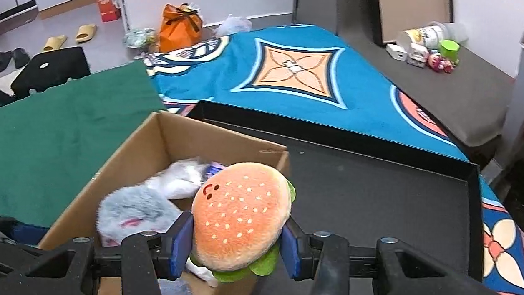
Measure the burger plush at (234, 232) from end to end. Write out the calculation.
True span ≈ 5.2 cm
Edge pixels: (221, 281), (254, 162)
Span in pixels = √((254 - 221)² + (281 - 162)²) = 123 px
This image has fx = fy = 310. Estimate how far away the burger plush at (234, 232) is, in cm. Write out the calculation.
Depth = focal length · true span / span in pixels = 310 · 5.2 / 123 = 13.1 cm
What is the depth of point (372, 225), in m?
0.310
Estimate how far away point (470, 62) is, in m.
0.617
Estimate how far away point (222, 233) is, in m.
0.116
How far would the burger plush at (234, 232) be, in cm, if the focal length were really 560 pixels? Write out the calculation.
Depth = focal length · true span / span in pixels = 560 · 5.2 / 123 = 23.7 cm
